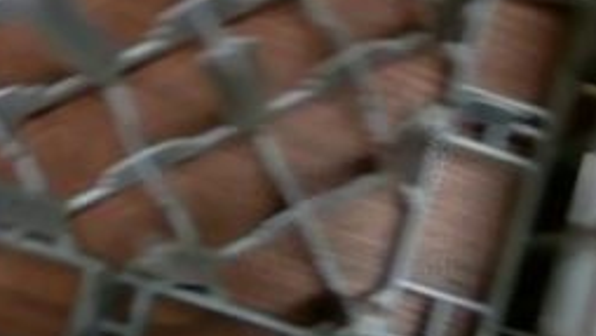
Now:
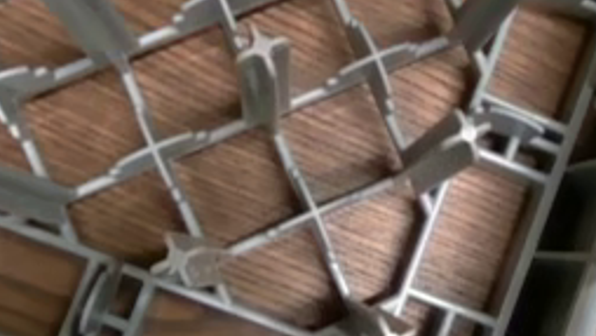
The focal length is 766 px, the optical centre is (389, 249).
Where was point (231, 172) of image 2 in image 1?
[224, 178]
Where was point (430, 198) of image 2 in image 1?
[417, 191]
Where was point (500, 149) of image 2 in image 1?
[481, 137]
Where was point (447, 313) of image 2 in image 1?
[439, 303]
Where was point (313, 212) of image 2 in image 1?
[296, 210]
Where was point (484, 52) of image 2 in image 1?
[455, 43]
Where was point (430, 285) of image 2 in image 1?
[422, 276]
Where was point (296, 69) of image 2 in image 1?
[277, 73]
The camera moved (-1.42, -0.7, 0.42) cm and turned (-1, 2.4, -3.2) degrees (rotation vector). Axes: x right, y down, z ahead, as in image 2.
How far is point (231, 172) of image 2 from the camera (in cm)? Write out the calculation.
Same point in image 1: (224, 178)
Lens distortion: small
Corrected for the turn = (224, 178) rotated by (1, -2.4, 3.2) degrees = (194, 154)
Parallax in x = 194 − 231 = -37 px
Pixels from centre = 194 − 389 = -195 px
Depth = (focal length × move right − pixels from centre × move ahead) ÷ parallax = (766 × (-1.42) − (-195) × 0.42) ÷ (-37) = (-1087.72 − (-81.9)) ÷ (-37) = -1005.82 ÷ (-37) = 27.2 cm
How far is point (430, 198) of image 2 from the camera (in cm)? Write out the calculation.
Same point in image 1: (417, 191)
Lens distortion: small
Corrected for the turn = (417, 191) rotated by (1, -2.4, 3.2) degrees = (389, 178)
Parallax in x = 389 − 430 = -41 px
Pixels from centre = 389 − 389 = 0 px
Depth = (focal length × move right − pixels from centre × move ahead) ÷ parallax = (766 × (-1.42) − 0 × 0.42) ÷ (-41) = (-1087.72 − 0) ÷ (-41) = -1087.72 ÷ (-41) = 26.5 cm
